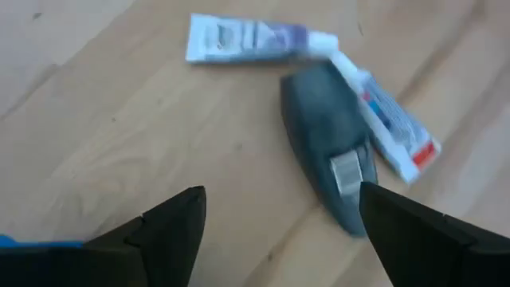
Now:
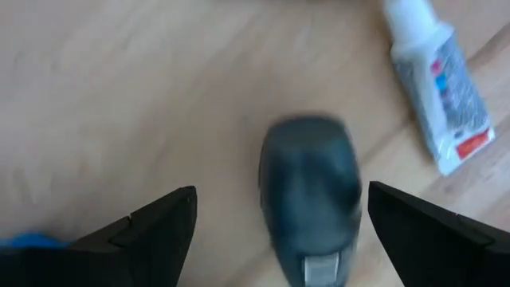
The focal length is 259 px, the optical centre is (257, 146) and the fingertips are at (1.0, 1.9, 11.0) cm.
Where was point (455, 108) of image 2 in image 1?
[394, 125]
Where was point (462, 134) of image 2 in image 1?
[411, 147]
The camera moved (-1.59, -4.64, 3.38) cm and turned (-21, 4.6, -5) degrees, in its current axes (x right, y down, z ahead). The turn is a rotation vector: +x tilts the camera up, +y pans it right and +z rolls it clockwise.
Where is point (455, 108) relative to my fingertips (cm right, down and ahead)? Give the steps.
Match in image 1: (394, 125)
Lens distortion: small
Corrected for the turn = (394, 125) rotated by (21, -4.6, 5) degrees = (385, 37)
Disparity in y = 37 - 108 = -71 px
Pixels from centre = 37 - 146 = -109 px
Depth = (focal length * move down - pixels from centre * move ahead) / disparity = (259 * (-4.64) - (-109) * 3.38) / (-71) = (-1201.76 - (-368.42)) / (-71) = -833.34 / (-71) = 11.7 cm
Right of the camera ≈ 9.1 cm
Down from the camera ≈ -1.8 cm
From the fingertips = (right, down, depth) - fingertips = (9.1, -1.8, 11.7) - (1.0, 1.9, 11.0) = (8.1, -3.7, 0.7) cm
Between the fingers? no
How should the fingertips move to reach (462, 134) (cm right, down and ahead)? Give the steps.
Match in image 1: (411, 147)
Lens distortion: small
Corrected for the turn = (411, 147) rotated by (21, -4.6, 5) degrees = (395, 63)
Disparity in y = 63 - 134 = -71 px
Pixels from centre = 63 - 146 = -83 px
Depth = (focal length * move down - pixels from centre * move ahead) / disparity = (259 * (-4.64) - (-83) * 3.38) / (-71) = (-1201.76 - (-280.54)) / (-71) = -921.22 / (-71) = 13.0 cm
Right of the camera ≈ 10.5 cm
Down from the camera ≈ -0.6 cm
From the fingertips = (right, down, depth) - fingertips = (10.5, -0.6, 13.0) - (1.0, 1.9, 11.0) = (9.5, -2.5, 2.0) cm
Between the fingers? no
